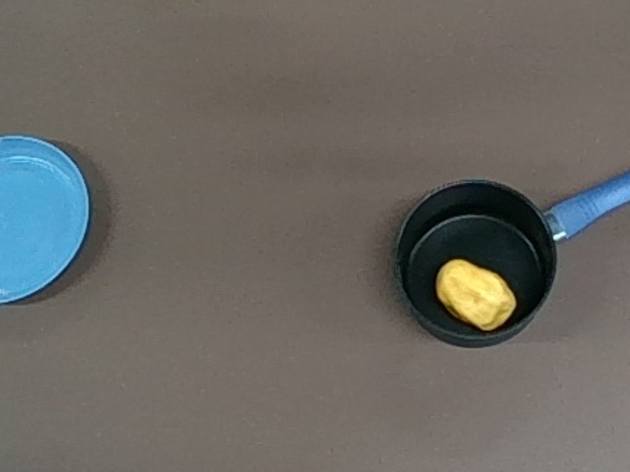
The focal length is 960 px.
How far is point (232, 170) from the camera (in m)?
1.12
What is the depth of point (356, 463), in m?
1.02
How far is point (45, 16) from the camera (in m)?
1.19
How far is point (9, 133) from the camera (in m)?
1.13
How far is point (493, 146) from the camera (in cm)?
113.4
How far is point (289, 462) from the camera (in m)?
1.02
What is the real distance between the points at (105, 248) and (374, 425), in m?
0.37
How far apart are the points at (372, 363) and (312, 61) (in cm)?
37.7
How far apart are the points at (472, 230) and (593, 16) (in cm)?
31.5
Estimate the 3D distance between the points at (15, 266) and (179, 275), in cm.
18.4
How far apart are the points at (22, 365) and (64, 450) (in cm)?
10.8
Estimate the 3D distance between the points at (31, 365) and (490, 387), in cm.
50.1
